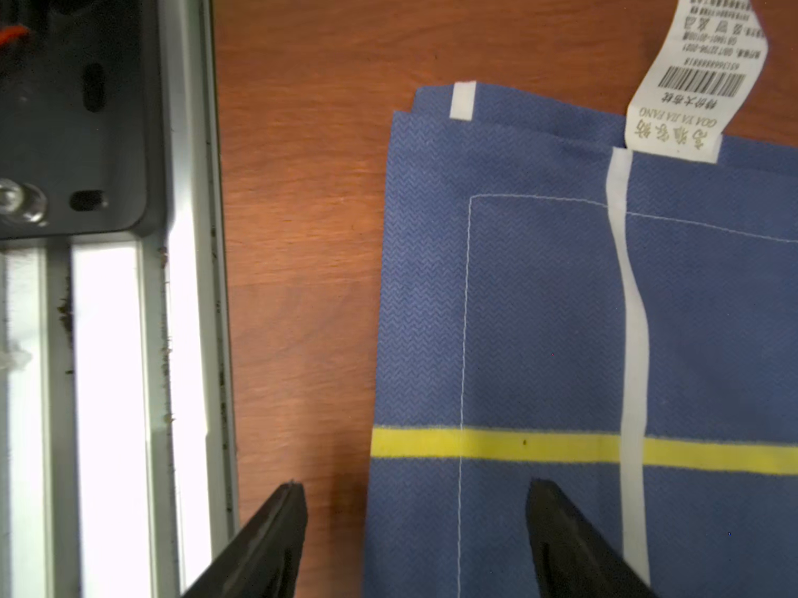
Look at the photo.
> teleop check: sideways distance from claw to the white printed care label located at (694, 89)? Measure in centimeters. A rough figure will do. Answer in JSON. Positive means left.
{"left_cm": -10}
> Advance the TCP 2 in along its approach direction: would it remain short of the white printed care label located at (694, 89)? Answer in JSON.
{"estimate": true}
